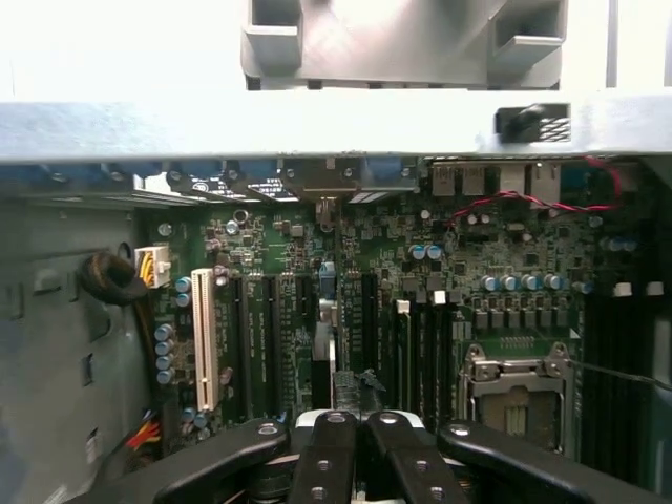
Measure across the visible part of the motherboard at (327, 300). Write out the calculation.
Physical span ≈ 27.5 cm
Edge pixels: (153, 294), (584, 309)
Apparent span = √((584 − 153)² + (309 − 294)²) = 431 px
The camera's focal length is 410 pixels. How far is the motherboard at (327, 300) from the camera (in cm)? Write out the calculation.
Distance = focal length × physical span ÷ apparent span = 410 × 27.5 ÷ 431 = 26.2 cm
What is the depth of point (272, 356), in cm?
26.2
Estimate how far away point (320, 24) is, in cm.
26.3
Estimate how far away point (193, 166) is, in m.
0.134
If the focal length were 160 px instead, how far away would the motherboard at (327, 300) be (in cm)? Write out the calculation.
Distance = focal length × physical span ÷ apparent span = 160 × 27.5 ÷ 431 = 10.2 cm
